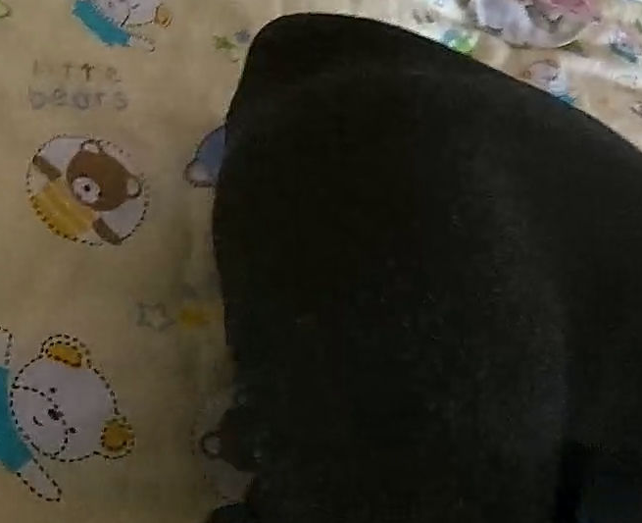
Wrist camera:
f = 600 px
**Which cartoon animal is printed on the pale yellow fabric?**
Bear

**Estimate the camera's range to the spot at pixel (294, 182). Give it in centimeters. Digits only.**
10.2

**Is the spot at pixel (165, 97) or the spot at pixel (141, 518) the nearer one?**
spot at pixel (141, 518)

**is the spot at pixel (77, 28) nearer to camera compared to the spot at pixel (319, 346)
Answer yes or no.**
no

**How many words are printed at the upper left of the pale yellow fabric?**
Two

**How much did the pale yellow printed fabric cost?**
Can't tell from the photo

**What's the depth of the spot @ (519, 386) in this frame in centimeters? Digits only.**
9.4

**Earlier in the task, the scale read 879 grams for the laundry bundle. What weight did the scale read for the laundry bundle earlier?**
The scale read 879 grams.

